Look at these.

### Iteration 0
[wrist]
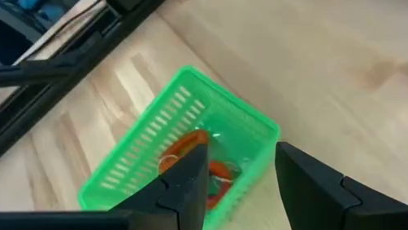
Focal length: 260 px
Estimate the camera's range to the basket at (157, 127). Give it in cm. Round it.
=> 25
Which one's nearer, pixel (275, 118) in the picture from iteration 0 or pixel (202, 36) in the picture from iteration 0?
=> pixel (275, 118) in the picture from iteration 0

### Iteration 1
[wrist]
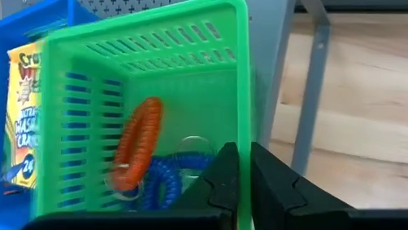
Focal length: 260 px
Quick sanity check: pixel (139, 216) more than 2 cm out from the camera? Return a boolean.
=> True
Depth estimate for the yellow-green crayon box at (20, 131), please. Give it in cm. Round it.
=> 19
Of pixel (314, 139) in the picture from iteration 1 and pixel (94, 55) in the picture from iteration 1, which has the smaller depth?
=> pixel (94, 55) in the picture from iteration 1

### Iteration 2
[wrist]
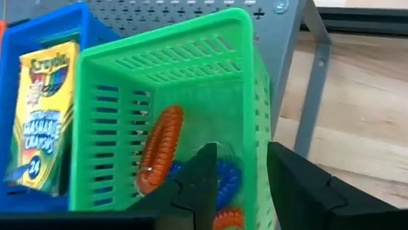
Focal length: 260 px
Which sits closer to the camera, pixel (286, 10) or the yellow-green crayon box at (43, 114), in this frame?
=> pixel (286, 10)
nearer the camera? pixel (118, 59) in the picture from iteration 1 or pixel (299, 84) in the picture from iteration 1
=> pixel (118, 59) in the picture from iteration 1
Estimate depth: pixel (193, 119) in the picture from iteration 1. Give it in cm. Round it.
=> 17
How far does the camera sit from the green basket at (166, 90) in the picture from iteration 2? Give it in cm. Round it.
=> 19
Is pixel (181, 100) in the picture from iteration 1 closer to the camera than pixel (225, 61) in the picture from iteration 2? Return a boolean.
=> False
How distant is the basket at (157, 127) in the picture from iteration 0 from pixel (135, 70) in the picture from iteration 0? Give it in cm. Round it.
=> 14
